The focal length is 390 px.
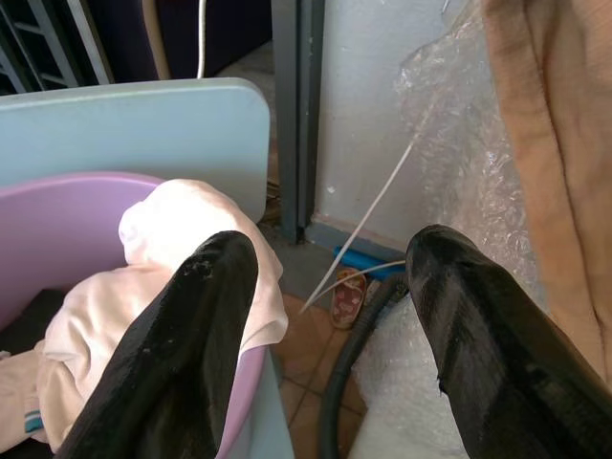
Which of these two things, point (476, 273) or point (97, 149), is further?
point (97, 149)

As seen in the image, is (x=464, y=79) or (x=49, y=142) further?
(x=49, y=142)

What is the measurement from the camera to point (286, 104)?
81.8 cm

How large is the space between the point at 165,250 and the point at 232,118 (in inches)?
6.07

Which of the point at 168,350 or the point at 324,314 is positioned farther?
the point at 324,314

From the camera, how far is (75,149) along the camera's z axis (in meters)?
0.385

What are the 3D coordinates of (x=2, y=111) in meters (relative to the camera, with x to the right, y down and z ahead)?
(-0.280, -0.105, 0.353)

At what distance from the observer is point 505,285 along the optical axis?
71 mm

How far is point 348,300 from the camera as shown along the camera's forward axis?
964 mm

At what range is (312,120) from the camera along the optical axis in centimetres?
84.1

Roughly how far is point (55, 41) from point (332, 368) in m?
1.077

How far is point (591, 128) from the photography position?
5.20 inches

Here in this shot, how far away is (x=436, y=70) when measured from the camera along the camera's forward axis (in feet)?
0.553

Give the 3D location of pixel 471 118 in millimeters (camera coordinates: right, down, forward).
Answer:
(71, -47, 168)

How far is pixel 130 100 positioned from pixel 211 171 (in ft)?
0.355

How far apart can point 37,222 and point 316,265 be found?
73.9cm

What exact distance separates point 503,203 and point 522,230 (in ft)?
0.046

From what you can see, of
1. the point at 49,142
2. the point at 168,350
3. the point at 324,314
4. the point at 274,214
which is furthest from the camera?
the point at 274,214

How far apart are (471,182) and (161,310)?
0.517ft

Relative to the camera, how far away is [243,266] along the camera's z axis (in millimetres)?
95

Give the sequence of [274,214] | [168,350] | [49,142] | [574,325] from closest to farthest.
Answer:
[168,350] → [574,325] → [49,142] → [274,214]

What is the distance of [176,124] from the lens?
39.8 centimetres

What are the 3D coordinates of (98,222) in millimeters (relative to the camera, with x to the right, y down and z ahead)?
(-216, -5, 394)
